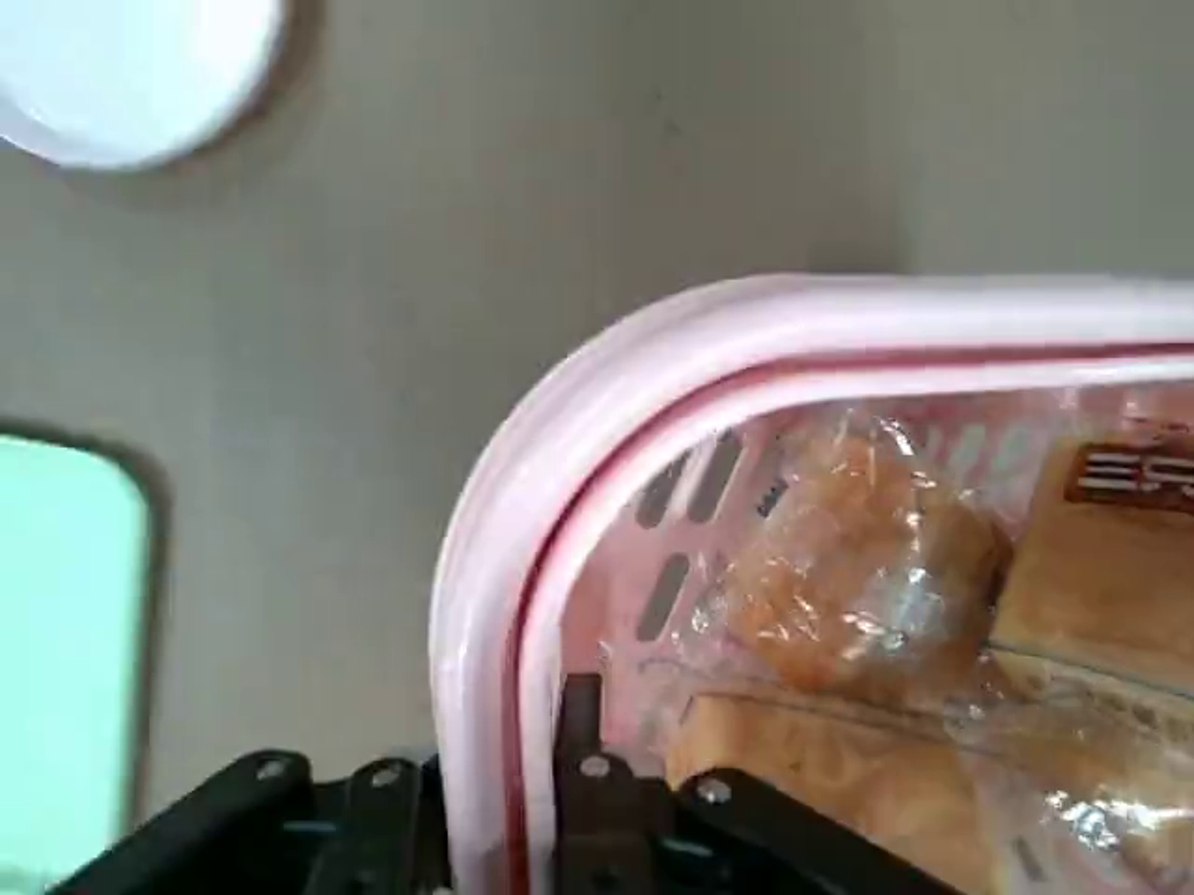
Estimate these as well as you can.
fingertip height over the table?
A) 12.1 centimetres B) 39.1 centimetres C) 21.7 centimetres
C
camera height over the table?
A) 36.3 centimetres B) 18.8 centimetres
A
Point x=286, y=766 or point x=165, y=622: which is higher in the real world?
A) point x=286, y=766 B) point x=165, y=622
A
